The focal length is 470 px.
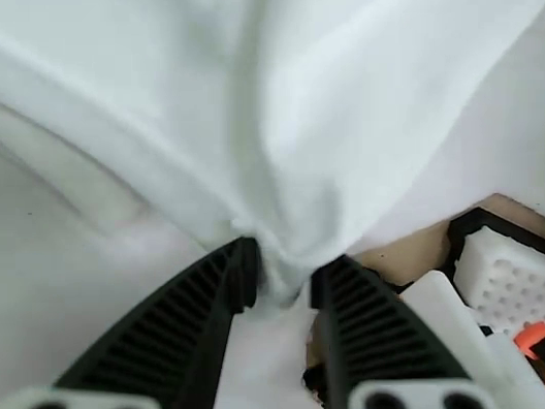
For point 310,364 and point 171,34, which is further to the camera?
point 310,364

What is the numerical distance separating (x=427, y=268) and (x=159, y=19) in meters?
0.160

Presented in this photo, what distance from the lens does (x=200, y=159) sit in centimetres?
13.9

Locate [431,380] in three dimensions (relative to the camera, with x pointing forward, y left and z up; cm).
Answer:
(8.3, -2.7, -3.0)

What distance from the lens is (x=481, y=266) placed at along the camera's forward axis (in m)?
0.194

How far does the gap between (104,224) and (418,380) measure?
0.115 m

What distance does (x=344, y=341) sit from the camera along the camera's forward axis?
0.093 metres

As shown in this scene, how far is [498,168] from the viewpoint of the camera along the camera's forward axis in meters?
0.184

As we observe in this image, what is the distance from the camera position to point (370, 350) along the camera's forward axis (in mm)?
91

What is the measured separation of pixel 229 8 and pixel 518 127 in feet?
0.382

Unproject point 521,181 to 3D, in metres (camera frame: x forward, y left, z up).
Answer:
(0.191, -0.101, 0.009)

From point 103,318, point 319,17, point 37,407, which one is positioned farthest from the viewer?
point 103,318

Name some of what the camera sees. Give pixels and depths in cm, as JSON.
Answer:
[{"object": "white shirt", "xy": [290, 125], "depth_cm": 13.3}]

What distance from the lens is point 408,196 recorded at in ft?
0.602

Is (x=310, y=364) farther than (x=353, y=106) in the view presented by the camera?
Yes

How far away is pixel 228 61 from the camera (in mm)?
127

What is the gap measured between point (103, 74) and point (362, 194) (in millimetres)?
84

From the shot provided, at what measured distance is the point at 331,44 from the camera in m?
0.128
